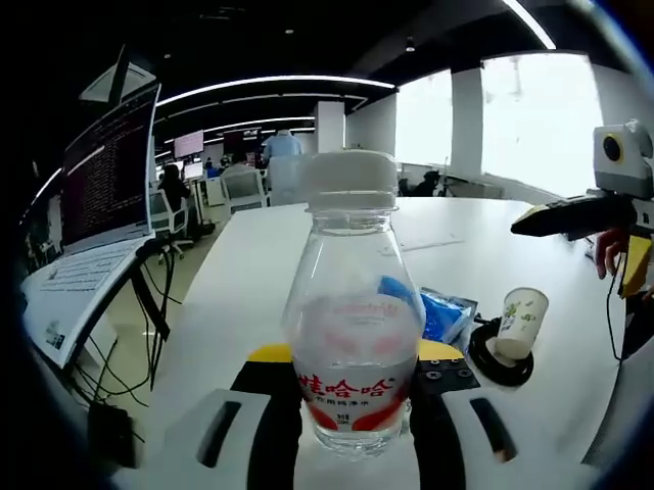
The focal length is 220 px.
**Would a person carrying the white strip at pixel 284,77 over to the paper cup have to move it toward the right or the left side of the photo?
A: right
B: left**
A

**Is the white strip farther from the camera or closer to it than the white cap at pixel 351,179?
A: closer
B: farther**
B

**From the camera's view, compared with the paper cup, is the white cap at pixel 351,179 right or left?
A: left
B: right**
A

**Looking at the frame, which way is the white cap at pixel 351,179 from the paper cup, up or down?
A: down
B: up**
B

